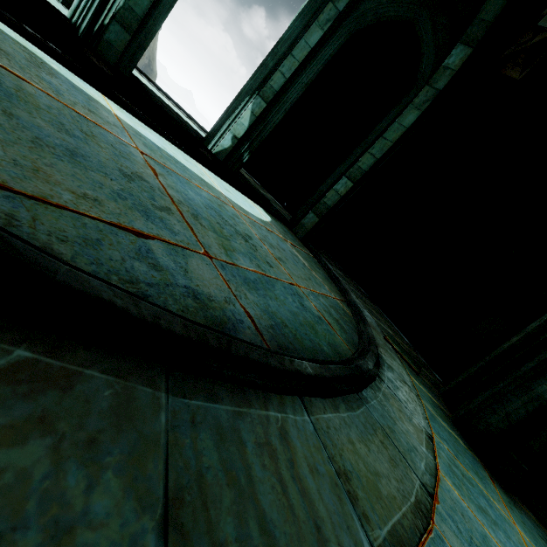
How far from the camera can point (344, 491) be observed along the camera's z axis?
3.72ft

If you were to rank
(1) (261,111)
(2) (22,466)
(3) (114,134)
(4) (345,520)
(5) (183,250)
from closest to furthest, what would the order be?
1. (2) (22,466)
2. (4) (345,520)
3. (5) (183,250)
4. (3) (114,134)
5. (1) (261,111)

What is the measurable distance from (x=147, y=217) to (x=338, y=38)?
820 centimetres

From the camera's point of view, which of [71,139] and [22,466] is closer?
[22,466]

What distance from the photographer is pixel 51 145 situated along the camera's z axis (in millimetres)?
1624

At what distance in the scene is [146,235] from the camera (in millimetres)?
1652

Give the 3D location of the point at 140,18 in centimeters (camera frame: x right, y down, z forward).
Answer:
(-281, -536, 589)

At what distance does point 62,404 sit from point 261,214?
5.47 meters

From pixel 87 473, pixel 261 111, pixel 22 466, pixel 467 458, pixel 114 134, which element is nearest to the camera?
pixel 22 466

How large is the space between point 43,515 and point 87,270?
2.69ft

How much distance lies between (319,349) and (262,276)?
2.84 feet

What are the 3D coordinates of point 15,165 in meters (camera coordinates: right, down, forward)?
(-1.16, -0.48, 1.26)

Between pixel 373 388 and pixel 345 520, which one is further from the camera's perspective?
pixel 373 388

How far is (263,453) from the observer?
970 mm

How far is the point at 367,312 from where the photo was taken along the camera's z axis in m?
6.03

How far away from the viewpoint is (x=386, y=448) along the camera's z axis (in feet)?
5.62

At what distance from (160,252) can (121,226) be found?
236 millimetres

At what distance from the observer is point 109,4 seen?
566cm

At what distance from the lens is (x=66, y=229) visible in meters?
1.19

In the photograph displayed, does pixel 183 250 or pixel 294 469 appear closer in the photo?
pixel 294 469

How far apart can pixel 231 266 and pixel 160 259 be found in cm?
79

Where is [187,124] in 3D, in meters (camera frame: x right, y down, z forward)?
(-2.42, -4.18, 7.86)

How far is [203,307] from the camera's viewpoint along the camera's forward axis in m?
1.52
